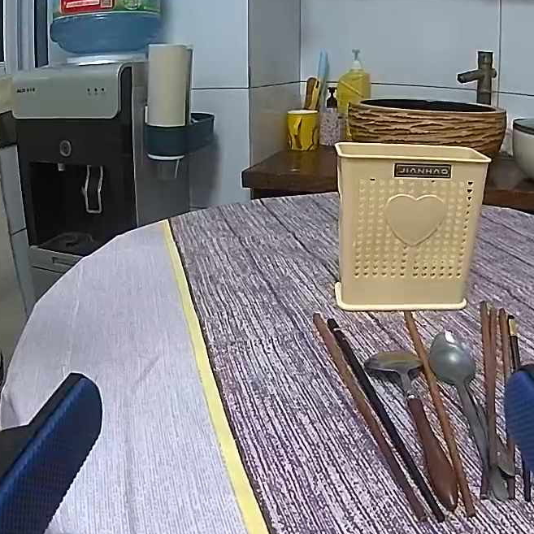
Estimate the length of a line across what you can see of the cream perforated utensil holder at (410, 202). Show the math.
Physical size ≈ 13.4 cm
Edges: (339, 226), (477, 226)
Apparent size = 477 − 339 = 138 px
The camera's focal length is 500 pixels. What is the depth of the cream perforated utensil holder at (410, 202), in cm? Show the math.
Distance from the camera = focal length × physical size / apparent size = 500 × 13.4 / 138 = 48.6 cm
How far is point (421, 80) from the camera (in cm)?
138.3
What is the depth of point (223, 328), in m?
0.451
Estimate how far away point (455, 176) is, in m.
0.441
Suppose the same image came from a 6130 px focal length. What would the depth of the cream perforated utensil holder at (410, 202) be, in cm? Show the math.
Distance from the camera = focal length × physical size / apparent size = 6130 × 13.4 / 138 = 595.2 cm
